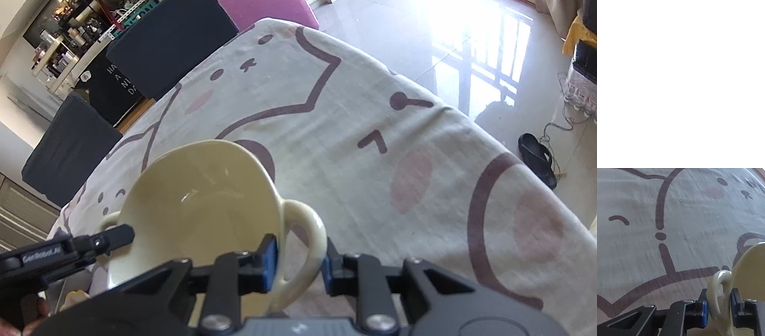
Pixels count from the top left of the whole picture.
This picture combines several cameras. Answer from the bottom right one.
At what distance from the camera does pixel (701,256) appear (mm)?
Around 236 mm.
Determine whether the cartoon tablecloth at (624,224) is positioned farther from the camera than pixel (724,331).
yep
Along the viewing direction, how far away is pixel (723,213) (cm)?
That's 29.5 cm.
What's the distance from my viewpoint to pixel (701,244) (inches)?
I'd estimate 9.7 in.
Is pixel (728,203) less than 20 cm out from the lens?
nope
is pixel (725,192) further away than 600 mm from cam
nope
